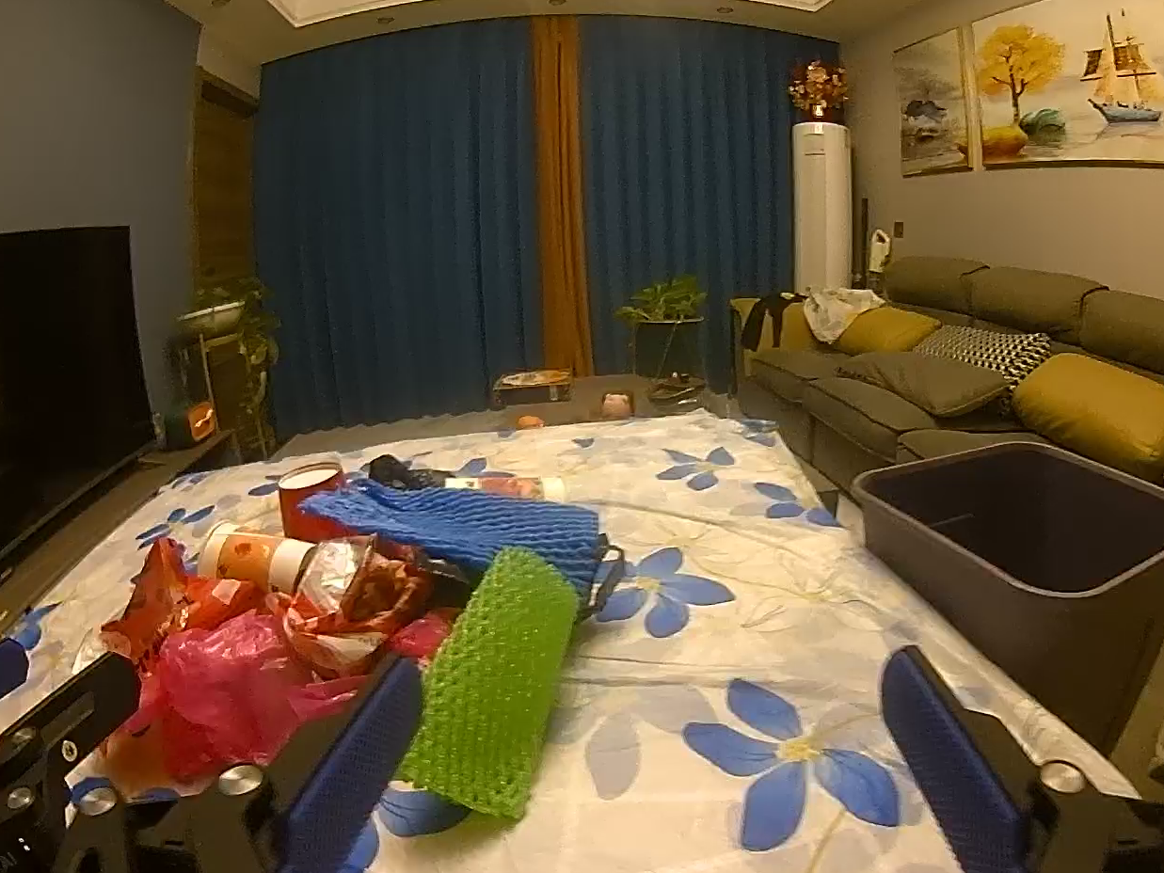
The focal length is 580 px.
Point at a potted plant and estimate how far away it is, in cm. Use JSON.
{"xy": [663, 316], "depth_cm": 153.7}
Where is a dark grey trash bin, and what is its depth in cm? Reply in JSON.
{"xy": [1045, 553], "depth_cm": 45.5}
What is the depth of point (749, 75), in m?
2.860
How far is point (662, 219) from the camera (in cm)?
314.8
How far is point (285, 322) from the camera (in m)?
2.899
